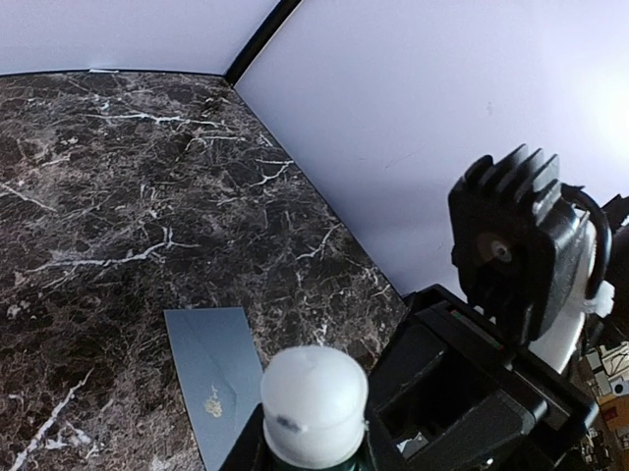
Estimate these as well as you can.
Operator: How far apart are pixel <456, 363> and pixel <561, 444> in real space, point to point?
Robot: 57 millimetres
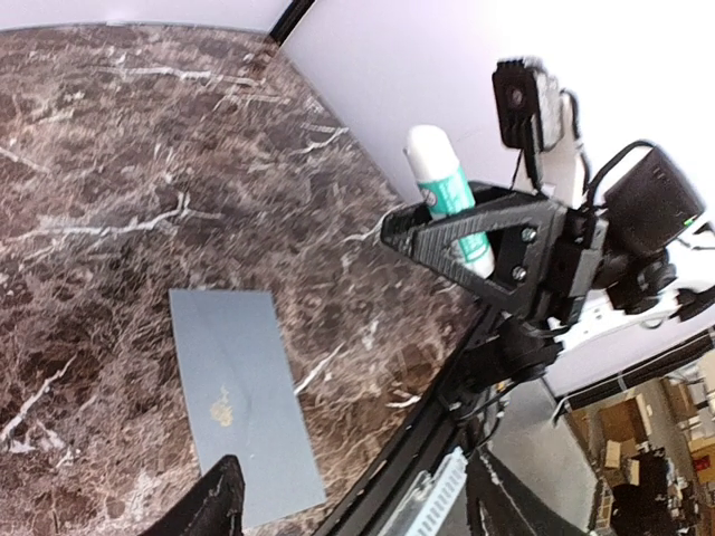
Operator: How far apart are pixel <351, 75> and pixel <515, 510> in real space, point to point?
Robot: 798 millimetres
